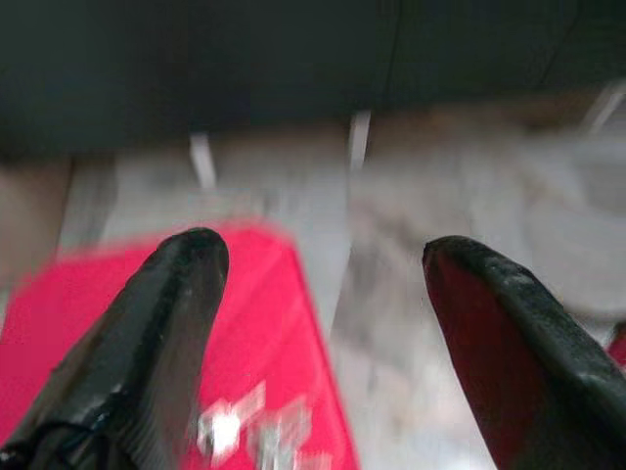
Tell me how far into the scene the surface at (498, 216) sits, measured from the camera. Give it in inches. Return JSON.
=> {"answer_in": 37.1}
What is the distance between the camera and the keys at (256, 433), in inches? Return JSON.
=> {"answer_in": 11.0}
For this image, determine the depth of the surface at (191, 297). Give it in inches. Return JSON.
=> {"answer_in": 2.8}
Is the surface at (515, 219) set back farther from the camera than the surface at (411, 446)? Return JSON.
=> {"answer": true}
